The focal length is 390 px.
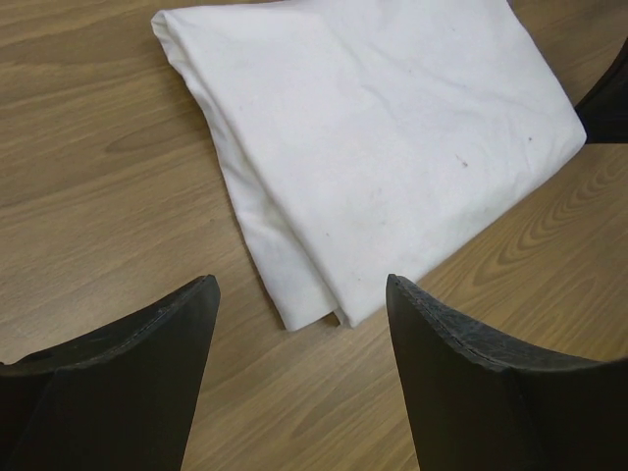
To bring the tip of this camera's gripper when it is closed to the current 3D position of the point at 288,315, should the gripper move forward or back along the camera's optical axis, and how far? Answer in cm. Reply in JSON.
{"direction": "forward", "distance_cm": 9.0}

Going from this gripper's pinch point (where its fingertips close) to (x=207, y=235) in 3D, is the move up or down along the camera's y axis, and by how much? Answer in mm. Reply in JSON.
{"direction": "up", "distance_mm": 20}

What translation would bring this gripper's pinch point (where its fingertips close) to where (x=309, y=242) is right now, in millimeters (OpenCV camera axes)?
(1, -15, 91)

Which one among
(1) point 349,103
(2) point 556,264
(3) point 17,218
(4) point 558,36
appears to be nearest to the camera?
(3) point 17,218

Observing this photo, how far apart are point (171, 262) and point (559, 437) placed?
0.731 feet

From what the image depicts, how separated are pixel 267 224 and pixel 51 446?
18.9cm

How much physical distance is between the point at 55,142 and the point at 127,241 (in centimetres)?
7.1

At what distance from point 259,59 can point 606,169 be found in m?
0.398

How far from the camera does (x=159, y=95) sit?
0.252 m

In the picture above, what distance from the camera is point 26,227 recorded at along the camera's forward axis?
212mm

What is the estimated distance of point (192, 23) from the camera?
9.32 inches

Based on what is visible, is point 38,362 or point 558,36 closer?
point 38,362

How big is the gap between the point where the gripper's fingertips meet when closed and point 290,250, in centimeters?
9.4

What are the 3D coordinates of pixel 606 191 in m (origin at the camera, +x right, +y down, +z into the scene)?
(0.315, -0.053, 0.412)

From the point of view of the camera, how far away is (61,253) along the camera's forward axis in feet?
0.709

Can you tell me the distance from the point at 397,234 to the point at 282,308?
0.093 metres

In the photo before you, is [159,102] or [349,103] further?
[349,103]

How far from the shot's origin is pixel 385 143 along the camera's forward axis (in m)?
0.274

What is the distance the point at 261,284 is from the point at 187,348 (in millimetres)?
138

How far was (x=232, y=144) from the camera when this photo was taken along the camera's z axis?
0.241m

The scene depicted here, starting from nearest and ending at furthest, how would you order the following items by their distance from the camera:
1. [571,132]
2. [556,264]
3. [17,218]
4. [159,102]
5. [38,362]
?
[38,362]
[17,218]
[159,102]
[571,132]
[556,264]

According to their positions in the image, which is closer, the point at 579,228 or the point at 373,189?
the point at 373,189

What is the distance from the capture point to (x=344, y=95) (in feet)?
0.894

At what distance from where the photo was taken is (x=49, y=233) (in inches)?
8.49

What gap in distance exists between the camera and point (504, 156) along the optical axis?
0.309m

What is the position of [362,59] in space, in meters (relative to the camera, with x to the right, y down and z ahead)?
(0.035, -0.137, 0.288)

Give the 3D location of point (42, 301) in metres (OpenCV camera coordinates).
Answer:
(-0.151, 0.033, 0.209)
